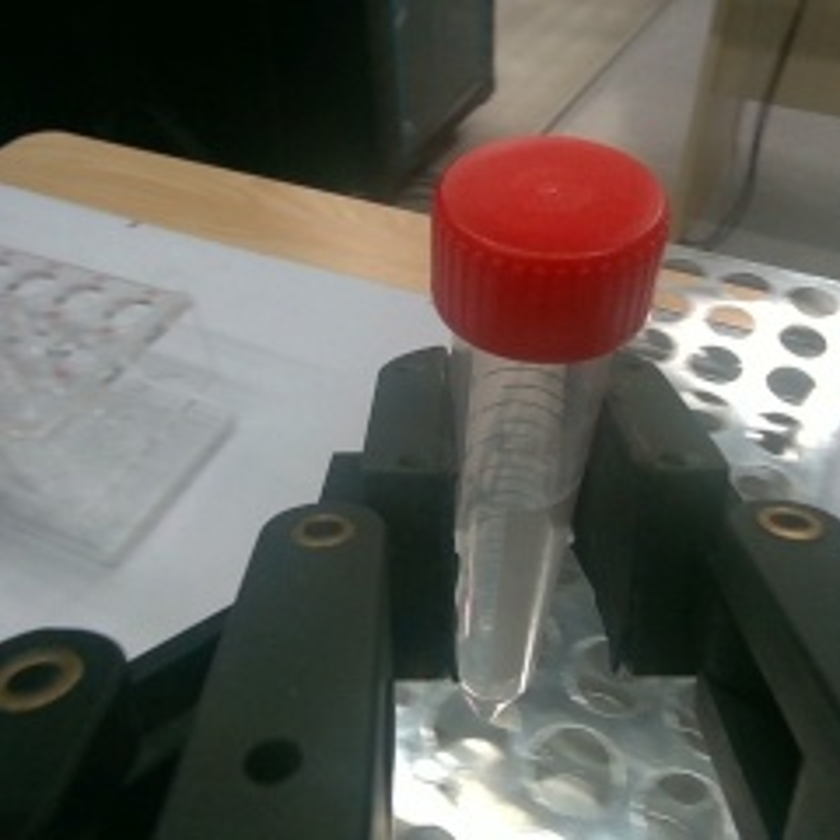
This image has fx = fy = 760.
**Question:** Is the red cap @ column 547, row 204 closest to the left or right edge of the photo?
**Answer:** Right.

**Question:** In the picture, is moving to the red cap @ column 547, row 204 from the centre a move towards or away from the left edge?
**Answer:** Away from.

